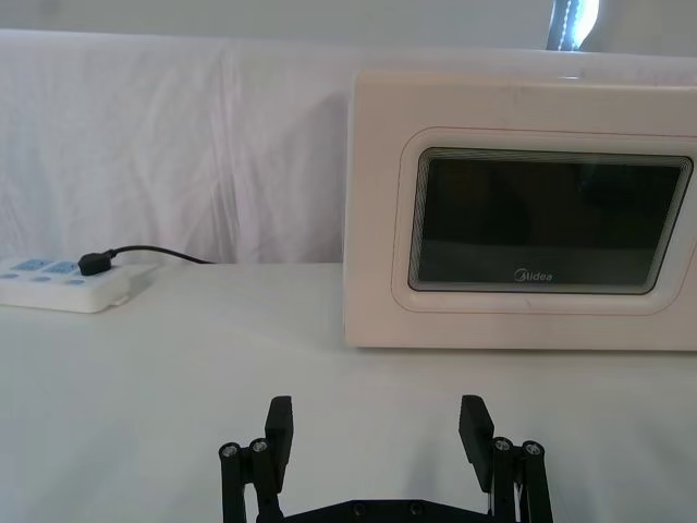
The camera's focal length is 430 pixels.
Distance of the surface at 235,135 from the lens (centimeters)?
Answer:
About 62.9 centimeters from the camera.
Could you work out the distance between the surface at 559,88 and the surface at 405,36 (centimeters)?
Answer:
Straight line: 58.5 centimeters.
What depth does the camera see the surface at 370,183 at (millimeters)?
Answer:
Roughly 341 millimeters from the viewpoint.
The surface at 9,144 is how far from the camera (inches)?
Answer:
Close to 23.5 inches.
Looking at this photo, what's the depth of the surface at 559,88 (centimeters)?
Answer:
Depth: 31.9 centimeters.
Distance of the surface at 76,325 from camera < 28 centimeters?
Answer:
nope
